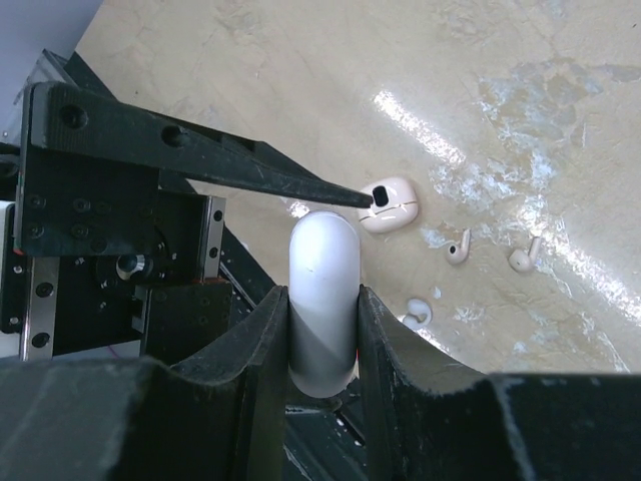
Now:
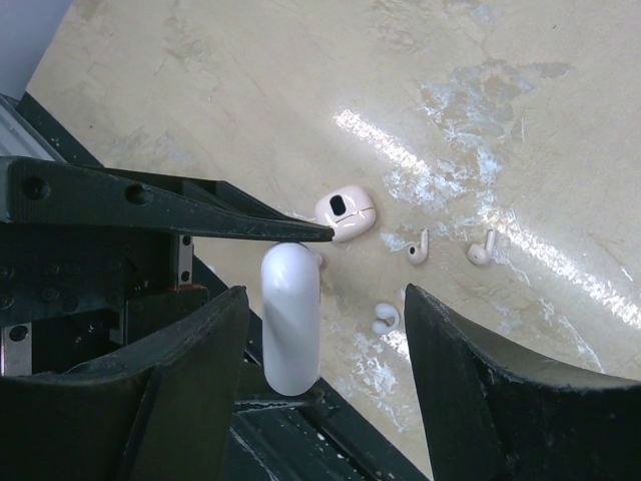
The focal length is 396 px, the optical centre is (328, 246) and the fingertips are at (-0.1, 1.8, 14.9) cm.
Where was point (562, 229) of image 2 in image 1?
[614, 244]
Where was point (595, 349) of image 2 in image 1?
[633, 369]
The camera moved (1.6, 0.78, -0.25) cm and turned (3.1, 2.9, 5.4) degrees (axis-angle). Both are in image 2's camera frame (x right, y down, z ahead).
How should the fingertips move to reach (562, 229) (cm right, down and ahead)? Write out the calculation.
Same point in image 1: (614, 244)
Lens distortion: small, but there's too little parallax to triangulate reliably
Depth by eye ≈ 30.5 cm
Right of the camera ≈ 18.3 cm
Down from the camera ≈ -1.3 cm
Offset = (right, down, depth) − fingertips = (18.3, -1.3, 30.5) − (-0.1, 1.8, 14.9) = (18.4, -3.1, 15.6) cm
Is that point where the fingertips would close? no
